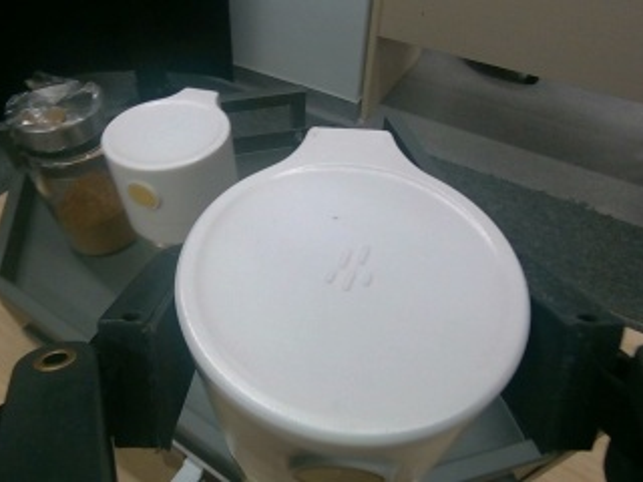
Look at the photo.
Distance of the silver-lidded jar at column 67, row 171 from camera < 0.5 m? Yes.
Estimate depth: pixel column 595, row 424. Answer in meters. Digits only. 0.08
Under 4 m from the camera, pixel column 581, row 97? Yes.
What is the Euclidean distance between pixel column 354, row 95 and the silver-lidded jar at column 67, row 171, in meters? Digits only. 1.58
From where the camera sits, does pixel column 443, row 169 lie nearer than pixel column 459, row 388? No.
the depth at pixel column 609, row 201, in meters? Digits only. 1.57
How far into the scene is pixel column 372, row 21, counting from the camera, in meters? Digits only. 1.49
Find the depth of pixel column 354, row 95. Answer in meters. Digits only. 1.72
